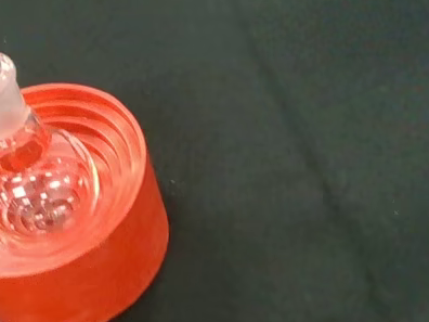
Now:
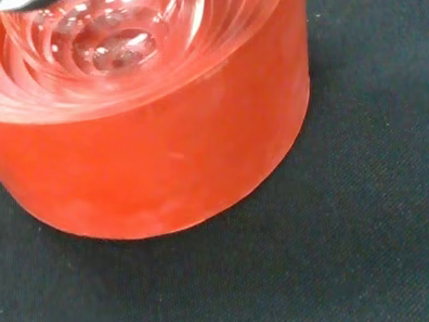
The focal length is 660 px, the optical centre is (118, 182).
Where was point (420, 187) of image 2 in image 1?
[231, 291]
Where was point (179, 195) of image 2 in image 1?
[90, 308]
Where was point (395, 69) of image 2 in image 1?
[218, 216]
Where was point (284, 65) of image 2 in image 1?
[144, 229]
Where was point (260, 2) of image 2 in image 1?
[125, 200]
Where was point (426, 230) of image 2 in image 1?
[234, 317]
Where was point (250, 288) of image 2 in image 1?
out of view
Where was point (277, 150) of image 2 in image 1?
[149, 273]
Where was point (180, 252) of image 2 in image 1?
out of view
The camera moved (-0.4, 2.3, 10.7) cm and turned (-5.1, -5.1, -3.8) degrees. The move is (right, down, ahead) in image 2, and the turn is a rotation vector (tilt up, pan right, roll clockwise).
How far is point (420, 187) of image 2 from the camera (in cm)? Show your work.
Same point in image 1: (231, 291)
Lens distortion: small
Without the rotation = (231, 291) rotated by (5.1, 5.1, 3.8) degrees = (285, 242)
Parallax in x = 285 − 420 = -135 px
Pixels from centre = 285 − 118 = 167 px
Depth = (focal length × move right − pixels from centre × move ahead) ÷ parallax = (660 × (-0.4) − 167 × 10.7) ÷ (-135) = (-264 − 1786.9) ÷ (-135) = -2050.9 ÷ (-135) = 15.2 cm
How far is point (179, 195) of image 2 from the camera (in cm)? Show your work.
Same point in image 1: (90, 308)
Lens distortion: small
Without the rotation = (90, 308) rotated by (5.1, 5.1, 3.8) degrees = (143, 248)
Parallax in y = 248 − 195 = 53 px
Pixels from centre = 248 − 182 = 66 px
Depth = (focal length × move down − pixels from centre × move ahead) ÷ parallax = (660 × 2.3 − 66 × 10.7) ÷ 53 = (1518 − 706.2) ÷ 53 = 811.8 ÷ 53 = 15.3 cm
